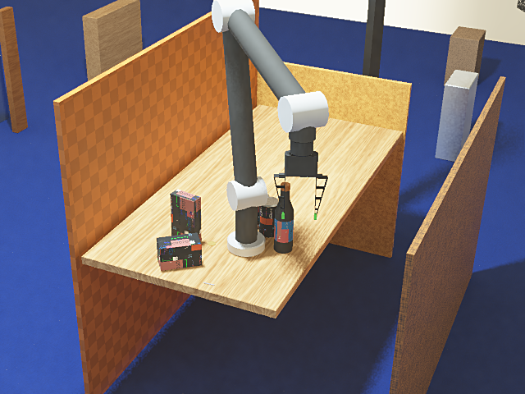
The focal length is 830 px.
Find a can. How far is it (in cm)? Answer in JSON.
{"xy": [267, 217], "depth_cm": 264.2}
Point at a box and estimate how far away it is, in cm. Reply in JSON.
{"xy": [185, 213], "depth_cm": 259.7}
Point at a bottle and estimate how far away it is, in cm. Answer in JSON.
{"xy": [285, 225], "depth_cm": 255.4}
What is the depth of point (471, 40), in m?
5.406
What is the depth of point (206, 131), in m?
3.255
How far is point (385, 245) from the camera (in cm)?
371.8
